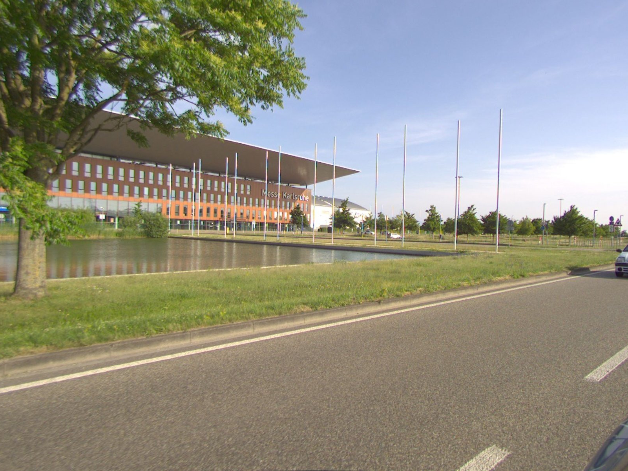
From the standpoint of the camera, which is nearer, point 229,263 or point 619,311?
point 619,311

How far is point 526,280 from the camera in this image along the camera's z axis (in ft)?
40.8

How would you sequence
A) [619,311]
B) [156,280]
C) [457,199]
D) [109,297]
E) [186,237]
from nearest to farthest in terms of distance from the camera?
1. [619,311]
2. [109,297]
3. [156,280]
4. [457,199]
5. [186,237]

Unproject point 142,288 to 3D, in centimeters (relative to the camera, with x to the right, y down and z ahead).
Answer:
(-479, 141, 1097)

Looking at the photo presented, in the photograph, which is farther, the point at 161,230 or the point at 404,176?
the point at 161,230

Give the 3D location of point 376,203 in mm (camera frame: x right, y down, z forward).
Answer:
(6883, -3425, 42796)

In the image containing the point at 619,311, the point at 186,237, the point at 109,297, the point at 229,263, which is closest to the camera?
the point at 619,311

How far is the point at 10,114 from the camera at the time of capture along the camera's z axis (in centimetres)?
762

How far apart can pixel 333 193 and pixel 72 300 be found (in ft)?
121

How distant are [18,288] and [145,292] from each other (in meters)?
2.66

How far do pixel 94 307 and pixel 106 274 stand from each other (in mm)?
5767

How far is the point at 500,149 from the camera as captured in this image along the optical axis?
33038 mm

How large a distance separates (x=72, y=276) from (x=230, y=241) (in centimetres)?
4010

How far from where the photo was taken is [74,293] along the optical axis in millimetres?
9919

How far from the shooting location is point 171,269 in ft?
49.2

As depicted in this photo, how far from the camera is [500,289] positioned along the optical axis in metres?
10.6

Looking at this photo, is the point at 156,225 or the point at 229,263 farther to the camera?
the point at 156,225

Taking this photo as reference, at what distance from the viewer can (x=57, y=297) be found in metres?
9.19

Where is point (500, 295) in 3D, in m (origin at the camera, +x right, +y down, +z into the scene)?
(4.51, 1.40, 9.35)

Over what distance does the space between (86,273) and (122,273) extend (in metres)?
1.11

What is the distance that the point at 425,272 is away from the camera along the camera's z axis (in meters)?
16.6

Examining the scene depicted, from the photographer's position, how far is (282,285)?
485 inches

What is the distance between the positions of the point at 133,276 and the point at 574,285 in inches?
540
